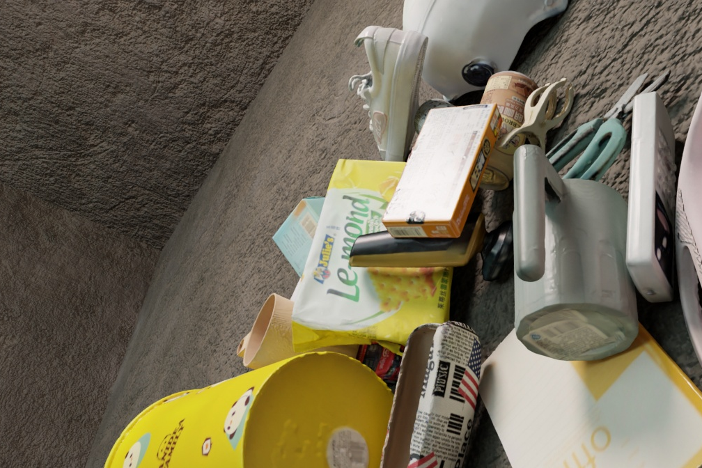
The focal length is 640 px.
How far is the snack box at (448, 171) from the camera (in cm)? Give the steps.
Opposite edges: (467, 105), (417, 238)
Physical size ≈ 13.6 cm
Size in pixels = √((467 − 417)² + (238 − 105)²) = 142 px
Depth = focal length × physical size / size in pixels = 640 × 13.6 / 142 = 61.3 cm
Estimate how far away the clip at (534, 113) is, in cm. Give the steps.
Opposite edges: (496, 147), (567, 79)
Physical size ≈ 9.8 cm
Size in pixels = √((567 − 496)² + (147 − 79)²) = 98 px
Depth = focal length × physical size / size in pixels = 640 × 9.8 / 98 = 64.0 cm
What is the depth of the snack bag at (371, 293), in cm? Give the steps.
Opposite edges: (393, 162), (393, 351)
Physical size ≈ 20.5 cm
Size in pixels = 351 − 162 = 189 px
Depth = focal length × physical size / size in pixels = 640 × 20.5 / 189 = 69.4 cm
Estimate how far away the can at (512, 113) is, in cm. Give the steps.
Opposite edges: (513, 70), (492, 189)
Physical size ≈ 12.8 cm
Size in pixels = √((513 − 492)² + (189 − 70)²) = 121 px
Depth = focal length × physical size / size in pixels = 640 × 12.8 / 121 = 67.7 cm
